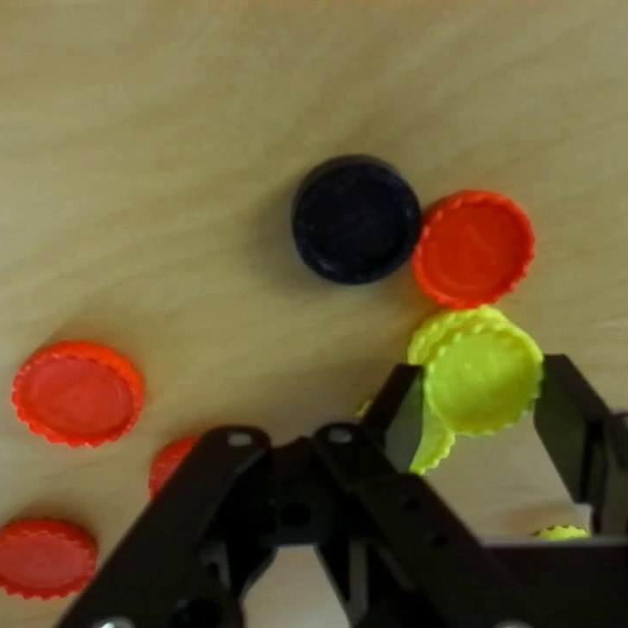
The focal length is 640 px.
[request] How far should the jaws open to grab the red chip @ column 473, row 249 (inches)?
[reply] Just about 1.2 inches.
